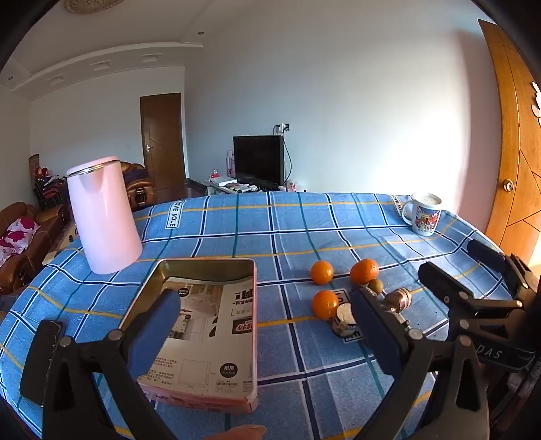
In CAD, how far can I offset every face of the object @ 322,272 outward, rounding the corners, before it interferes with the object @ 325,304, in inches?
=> 1.7
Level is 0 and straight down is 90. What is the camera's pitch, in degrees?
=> 24
